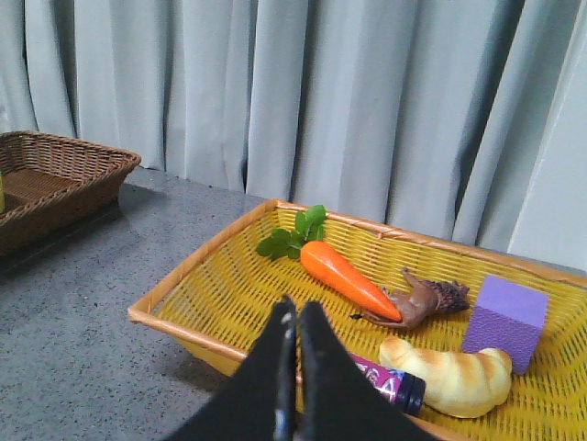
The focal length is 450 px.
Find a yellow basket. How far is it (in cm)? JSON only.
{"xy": [215, 300], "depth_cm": 45.1}
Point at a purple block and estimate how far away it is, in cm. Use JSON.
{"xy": [508, 316], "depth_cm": 40.8}
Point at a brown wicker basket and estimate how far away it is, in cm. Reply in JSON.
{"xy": [58, 178], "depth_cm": 71.2}
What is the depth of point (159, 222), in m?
0.640
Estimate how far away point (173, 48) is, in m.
0.741
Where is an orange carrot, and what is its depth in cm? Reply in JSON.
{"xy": [321, 259], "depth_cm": 51.8}
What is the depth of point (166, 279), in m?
0.403
